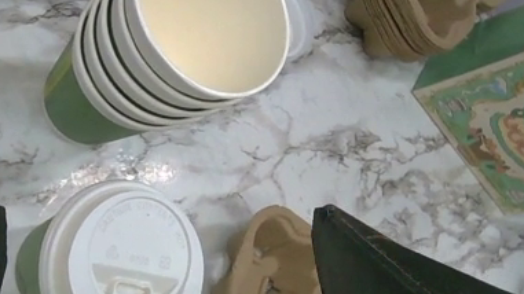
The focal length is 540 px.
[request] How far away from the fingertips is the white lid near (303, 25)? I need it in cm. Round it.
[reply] approximately 34cm
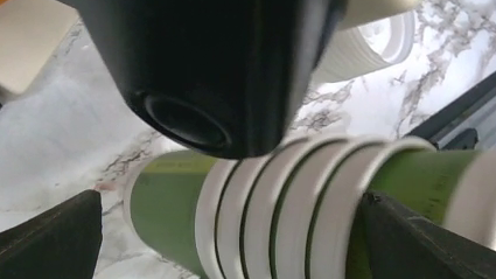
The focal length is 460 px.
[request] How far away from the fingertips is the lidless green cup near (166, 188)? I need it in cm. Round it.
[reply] approximately 10cm
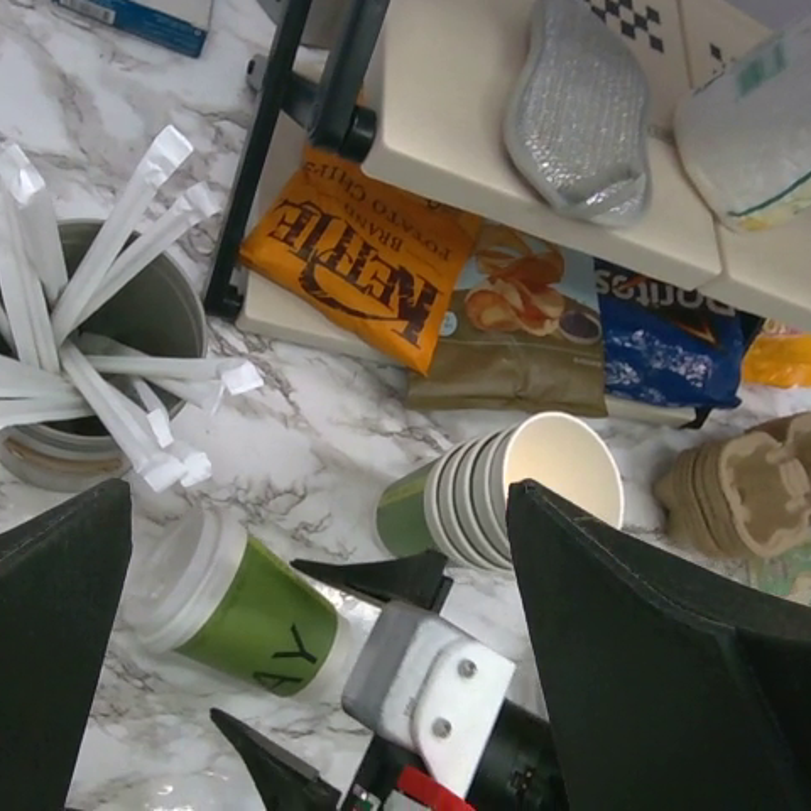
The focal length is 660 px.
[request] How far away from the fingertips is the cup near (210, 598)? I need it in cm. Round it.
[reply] approximately 24cm
